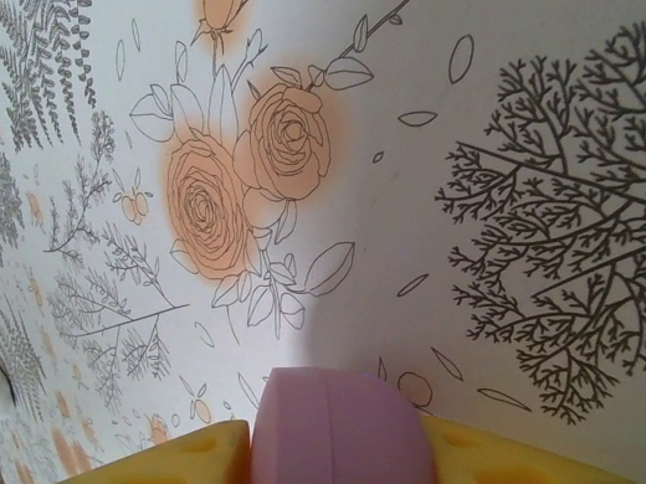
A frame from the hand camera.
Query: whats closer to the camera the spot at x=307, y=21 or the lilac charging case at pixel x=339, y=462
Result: The lilac charging case at pixel x=339, y=462
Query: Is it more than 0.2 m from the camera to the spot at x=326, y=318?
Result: No
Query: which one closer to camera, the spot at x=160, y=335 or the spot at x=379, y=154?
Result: The spot at x=379, y=154
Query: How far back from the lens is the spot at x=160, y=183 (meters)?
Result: 0.154 m
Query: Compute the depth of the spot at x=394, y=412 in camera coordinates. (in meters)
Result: 0.080 m
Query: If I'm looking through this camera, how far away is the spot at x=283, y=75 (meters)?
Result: 0.107 m
